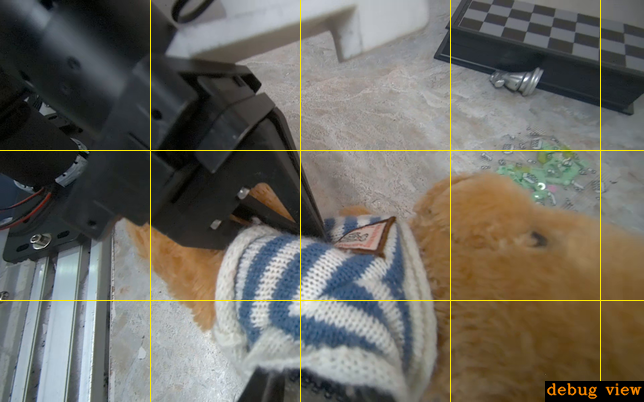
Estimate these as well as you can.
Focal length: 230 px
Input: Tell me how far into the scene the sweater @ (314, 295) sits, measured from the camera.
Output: Roughly 8.1 centimetres
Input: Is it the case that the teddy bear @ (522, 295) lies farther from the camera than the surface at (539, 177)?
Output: Nope
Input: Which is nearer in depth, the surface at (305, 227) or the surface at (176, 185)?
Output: The surface at (176, 185)
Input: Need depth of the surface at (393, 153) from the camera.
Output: Roughly 26.6 centimetres
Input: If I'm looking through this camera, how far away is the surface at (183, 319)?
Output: Roughly 19.5 centimetres
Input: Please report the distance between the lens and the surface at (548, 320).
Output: Roughly 8.3 centimetres
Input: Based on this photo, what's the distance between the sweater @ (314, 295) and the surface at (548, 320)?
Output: Roughly 8.6 centimetres
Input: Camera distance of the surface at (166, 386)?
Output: Roughly 17.4 centimetres
